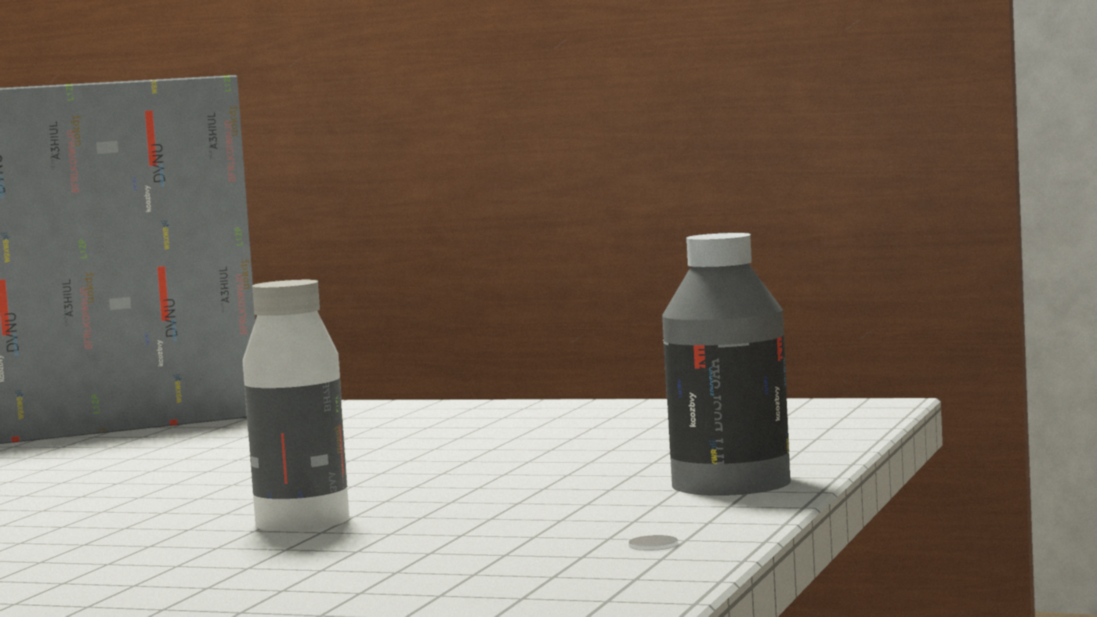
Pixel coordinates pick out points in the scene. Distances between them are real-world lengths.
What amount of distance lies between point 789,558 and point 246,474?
0.35 m

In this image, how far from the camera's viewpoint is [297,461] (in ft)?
3.09

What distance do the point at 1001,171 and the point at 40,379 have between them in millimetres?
669

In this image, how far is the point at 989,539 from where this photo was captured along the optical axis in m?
1.49

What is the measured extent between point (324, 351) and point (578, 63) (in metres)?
0.65

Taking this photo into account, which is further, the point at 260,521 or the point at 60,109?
the point at 60,109

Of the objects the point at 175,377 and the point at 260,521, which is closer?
the point at 260,521

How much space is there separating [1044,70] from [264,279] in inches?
95.42

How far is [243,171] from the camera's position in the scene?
50.61 inches

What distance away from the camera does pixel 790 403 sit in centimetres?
122.7

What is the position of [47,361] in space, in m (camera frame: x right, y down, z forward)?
(-0.303, 0.032, 1.257)

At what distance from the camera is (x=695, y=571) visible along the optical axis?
82.2 cm

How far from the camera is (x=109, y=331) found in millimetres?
1267

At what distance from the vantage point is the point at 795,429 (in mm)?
1136

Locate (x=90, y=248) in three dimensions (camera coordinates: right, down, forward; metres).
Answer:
(-0.278, -0.036, 1.260)

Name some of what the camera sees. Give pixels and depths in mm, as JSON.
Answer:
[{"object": "coin", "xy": [653, 543], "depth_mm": 867}]

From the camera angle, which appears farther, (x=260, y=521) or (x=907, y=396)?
(x=907, y=396)

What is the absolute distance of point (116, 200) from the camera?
1262mm
